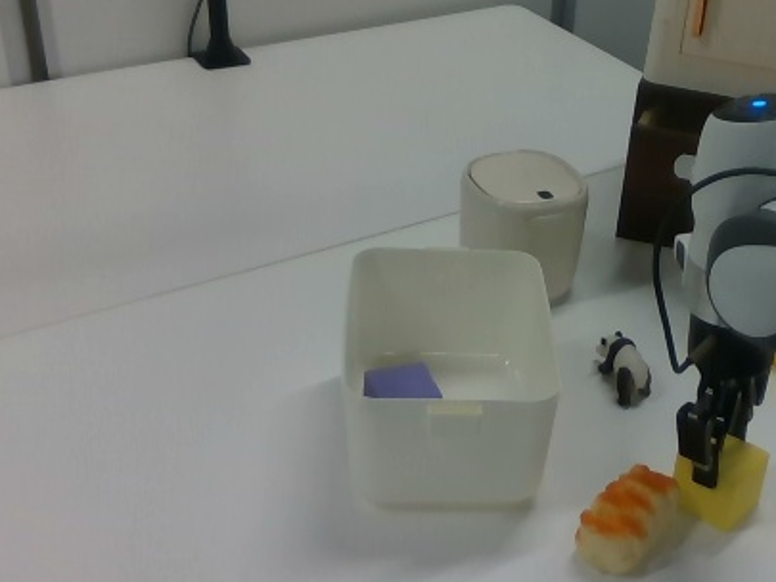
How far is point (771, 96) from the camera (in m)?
0.878
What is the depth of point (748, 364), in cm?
95.7
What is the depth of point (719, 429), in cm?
100.0
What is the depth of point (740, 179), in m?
0.862
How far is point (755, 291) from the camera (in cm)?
77.2
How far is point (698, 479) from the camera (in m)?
1.032
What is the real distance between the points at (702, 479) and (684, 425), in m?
0.080
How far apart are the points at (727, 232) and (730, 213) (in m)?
0.088
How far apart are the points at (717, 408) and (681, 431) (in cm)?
3.6
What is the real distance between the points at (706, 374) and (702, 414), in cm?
3.3
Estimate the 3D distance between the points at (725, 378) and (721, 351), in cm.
2.6
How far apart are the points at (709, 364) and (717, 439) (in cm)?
7.7
